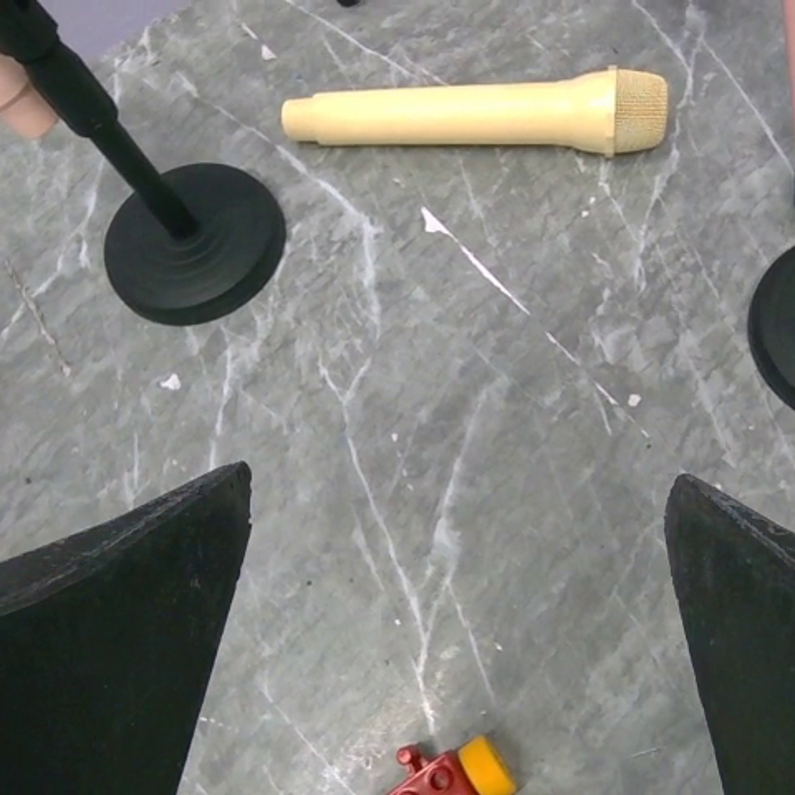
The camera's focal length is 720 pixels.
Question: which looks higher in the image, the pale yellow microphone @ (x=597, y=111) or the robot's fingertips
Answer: the pale yellow microphone @ (x=597, y=111)

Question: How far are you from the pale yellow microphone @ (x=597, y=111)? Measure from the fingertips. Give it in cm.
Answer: about 31.7 centimeters

